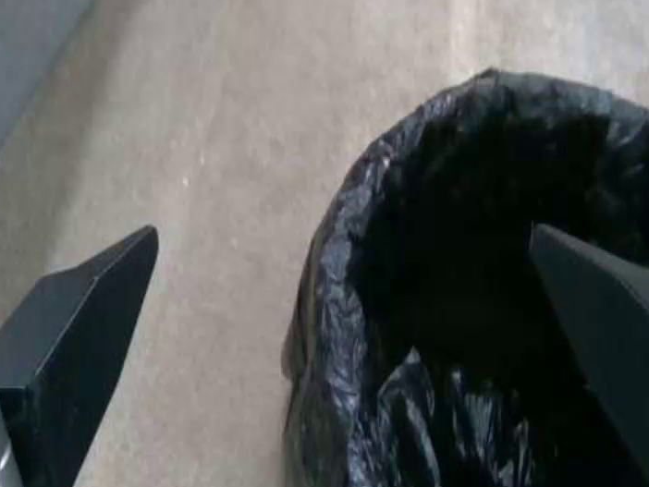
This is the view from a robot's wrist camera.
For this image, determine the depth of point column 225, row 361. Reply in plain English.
Depth: 464 mm.
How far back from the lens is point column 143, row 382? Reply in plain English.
It's about 450 mm away.
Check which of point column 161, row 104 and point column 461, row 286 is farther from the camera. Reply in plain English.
My answer is point column 161, row 104.
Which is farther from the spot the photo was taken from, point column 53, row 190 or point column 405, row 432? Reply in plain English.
The more distant is point column 53, row 190.
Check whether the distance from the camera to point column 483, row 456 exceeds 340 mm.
yes
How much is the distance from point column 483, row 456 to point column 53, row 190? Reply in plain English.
roughly 517 mm
